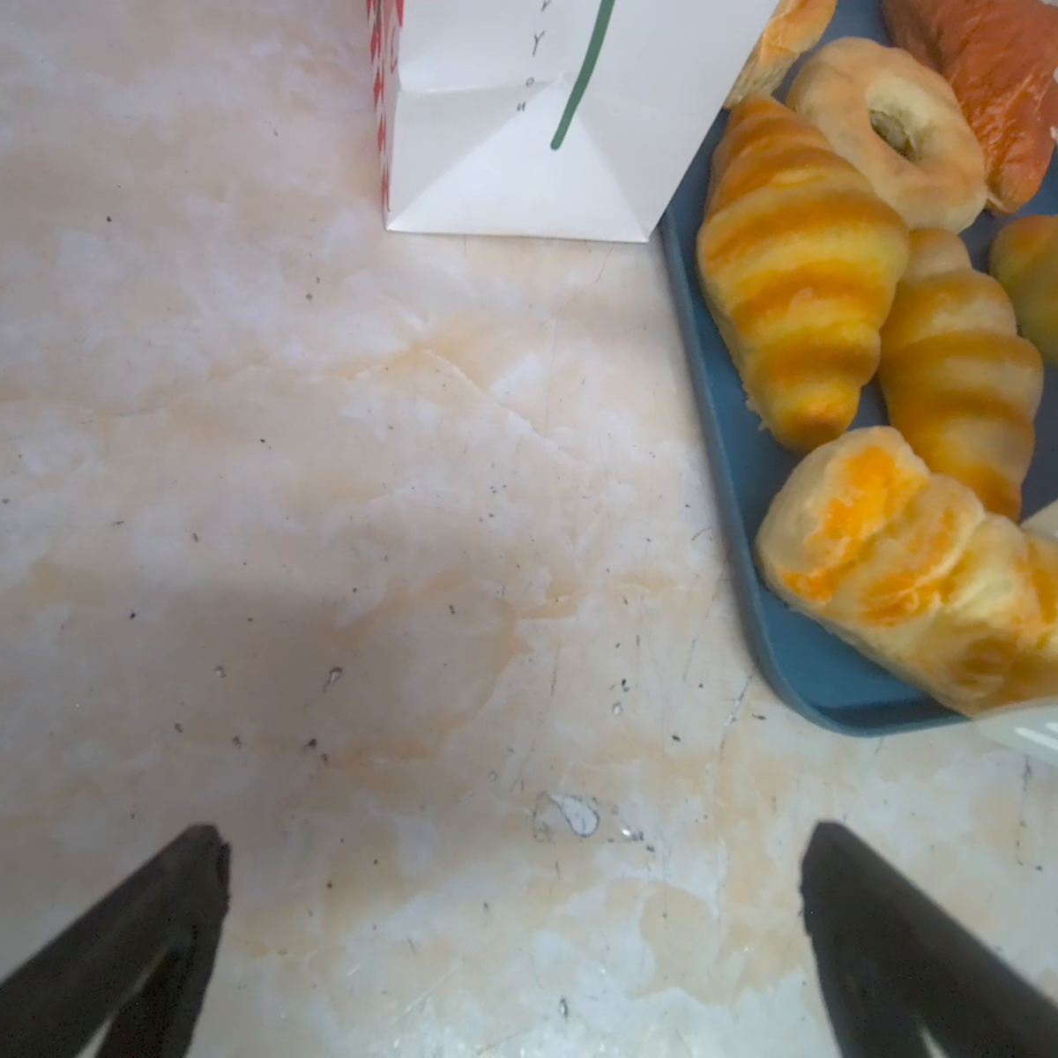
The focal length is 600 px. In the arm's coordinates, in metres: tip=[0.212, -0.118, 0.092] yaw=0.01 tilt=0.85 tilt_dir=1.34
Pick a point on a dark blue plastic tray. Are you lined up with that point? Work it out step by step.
Dark blue plastic tray: at (838, 703)
Where the gripper would land if lowered vertically: (430, 816)
Gap right in the image ≈ 0.146 m
Gap up in the image ≈ 0.032 m
Image right, in the arm's axes = (cos(yaw), sin(yaw)) = (cos(0.01), sin(0.01)) = (1.000, 0.010)
Image up, in the arm's axes = (-sin(yaw), cos(yaw)) = (-0.010, 1.000)
Move = gap right * image right + gap up * image up = 0.146 * (1.000, 0.010) + 0.032 * (-0.010, 1.000) = (0.146, 0.033) m
New position = tip + move = (0.212, -0.118) + (0.146, 0.033) = (0.358, -0.085) m
Length of the move = sqrt(0.146^2 + 0.033^2) = 0.150 m
Lined up (within 0.02 m)? 0.150 >= 0.02, so no
